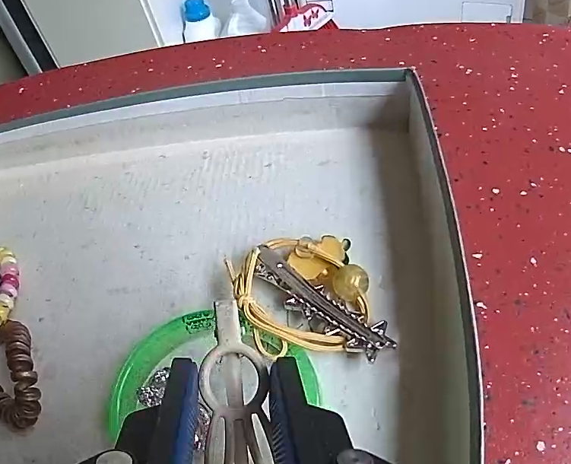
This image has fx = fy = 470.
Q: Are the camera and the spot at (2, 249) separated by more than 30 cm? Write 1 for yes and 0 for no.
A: 0
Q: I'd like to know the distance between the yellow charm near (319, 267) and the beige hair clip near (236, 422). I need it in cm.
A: About 7.5 cm.
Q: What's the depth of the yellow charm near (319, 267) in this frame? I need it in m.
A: 0.177 m from the camera.
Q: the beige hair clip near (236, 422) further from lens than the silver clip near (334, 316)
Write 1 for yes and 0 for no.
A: 0
